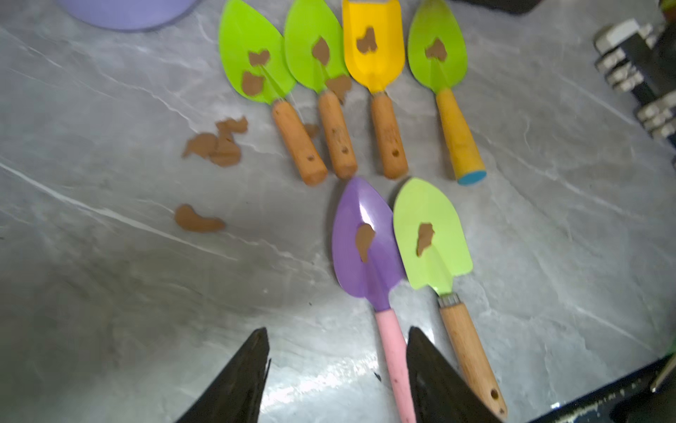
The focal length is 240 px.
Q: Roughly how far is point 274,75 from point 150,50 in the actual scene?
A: 12 cm.
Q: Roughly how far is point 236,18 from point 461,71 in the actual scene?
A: 25 cm.
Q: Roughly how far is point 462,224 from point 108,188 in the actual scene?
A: 33 cm.
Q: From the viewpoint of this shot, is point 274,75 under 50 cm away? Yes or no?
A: Yes.
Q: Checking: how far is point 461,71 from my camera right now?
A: 27 cm.
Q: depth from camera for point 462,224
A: 24 cm.
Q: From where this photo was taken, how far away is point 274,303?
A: 21 cm.
